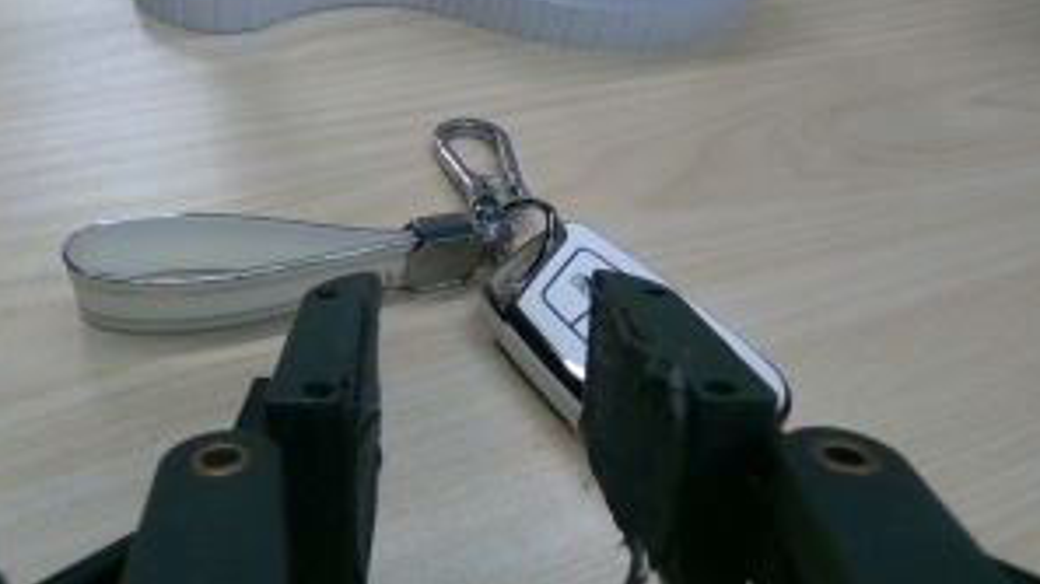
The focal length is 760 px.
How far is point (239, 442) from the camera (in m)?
0.07
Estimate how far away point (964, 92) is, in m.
0.28
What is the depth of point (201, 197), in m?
0.19
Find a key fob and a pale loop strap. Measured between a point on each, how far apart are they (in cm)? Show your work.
Key fob: at (541, 281), depth ≈ 16.4 cm
Pale loop strap: at (173, 271), depth ≈ 15.5 cm
Offset in the image plane ≈ 7.6 cm
Depth offset = 16.4 - 15.5 = 0.9 cm
Distance = sqrt(offset in the image plane^2 + depth offset^2) = sqrt(7.6^2 + 0.9^2) = 7.7 cm
